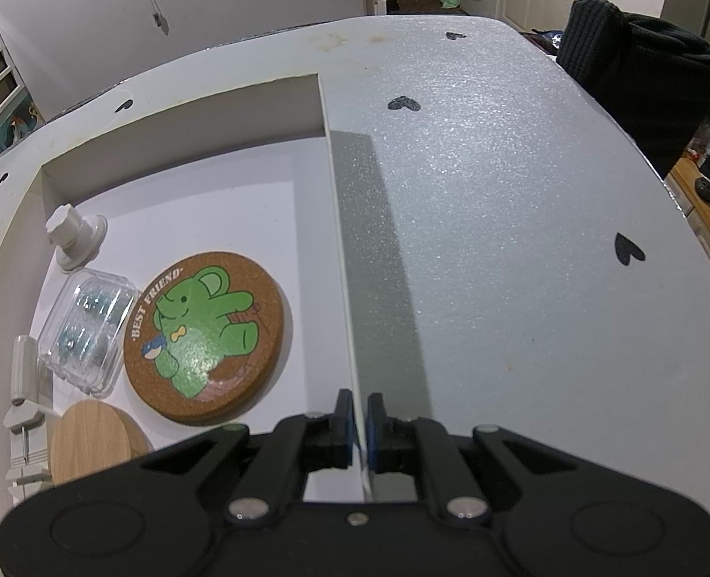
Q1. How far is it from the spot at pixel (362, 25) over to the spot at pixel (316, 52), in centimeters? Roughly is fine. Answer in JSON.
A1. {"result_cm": 10}

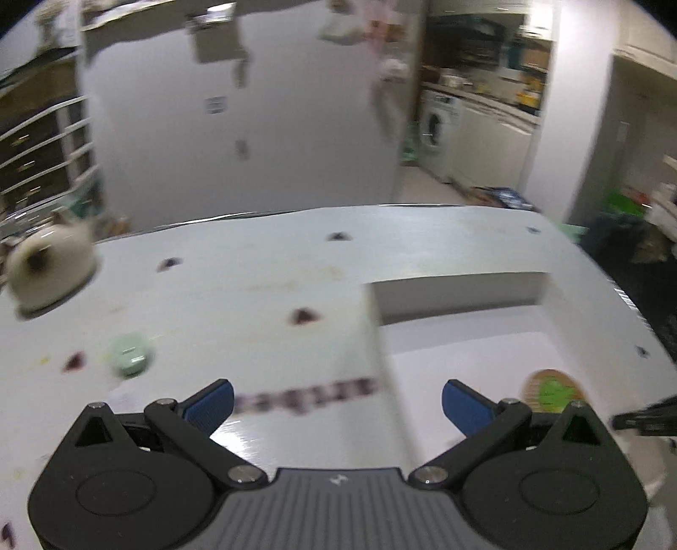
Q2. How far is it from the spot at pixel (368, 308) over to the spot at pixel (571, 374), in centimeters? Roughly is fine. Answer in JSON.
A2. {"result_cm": 27}

